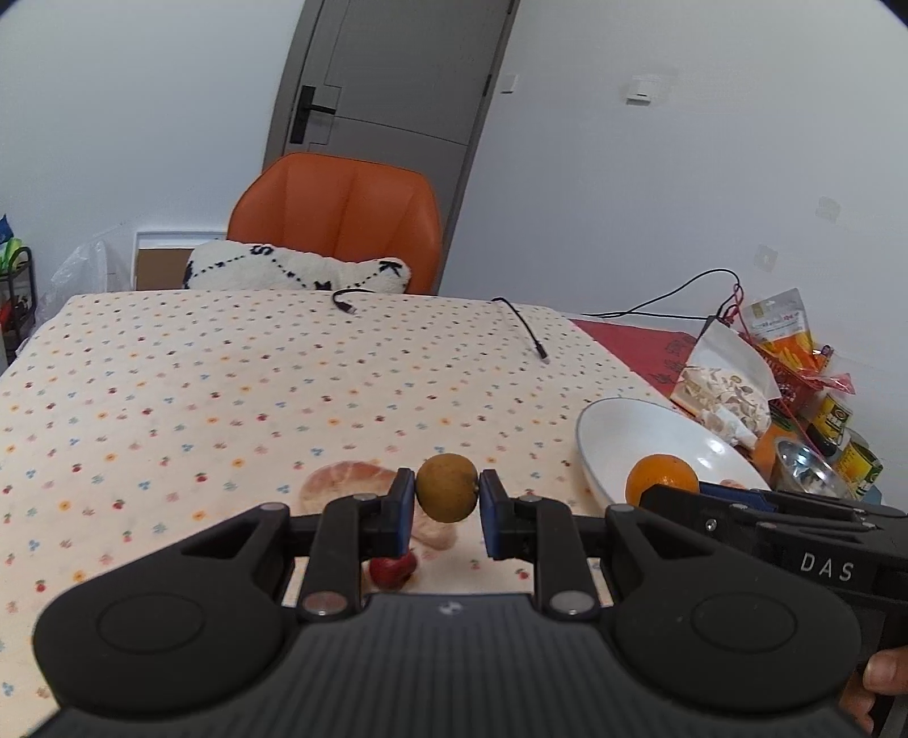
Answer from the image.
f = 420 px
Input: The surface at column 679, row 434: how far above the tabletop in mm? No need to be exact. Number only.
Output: 26
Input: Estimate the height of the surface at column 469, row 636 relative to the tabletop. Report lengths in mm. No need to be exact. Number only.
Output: 129
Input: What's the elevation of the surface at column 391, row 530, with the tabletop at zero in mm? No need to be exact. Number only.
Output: 103
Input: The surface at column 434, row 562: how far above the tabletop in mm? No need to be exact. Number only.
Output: 0
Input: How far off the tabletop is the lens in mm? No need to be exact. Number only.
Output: 185
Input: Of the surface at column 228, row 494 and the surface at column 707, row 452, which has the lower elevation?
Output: surface at column 228, row 494
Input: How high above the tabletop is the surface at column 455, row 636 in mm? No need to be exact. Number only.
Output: 129
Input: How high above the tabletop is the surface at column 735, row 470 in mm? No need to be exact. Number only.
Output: 29
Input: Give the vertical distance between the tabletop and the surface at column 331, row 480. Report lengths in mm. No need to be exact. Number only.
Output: 16
